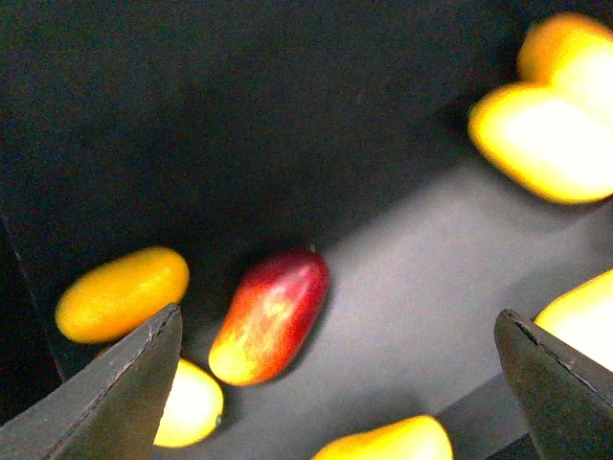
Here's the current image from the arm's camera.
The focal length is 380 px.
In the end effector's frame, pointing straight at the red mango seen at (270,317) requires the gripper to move down.
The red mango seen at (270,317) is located 0.180 m from the end effector's fingertips.
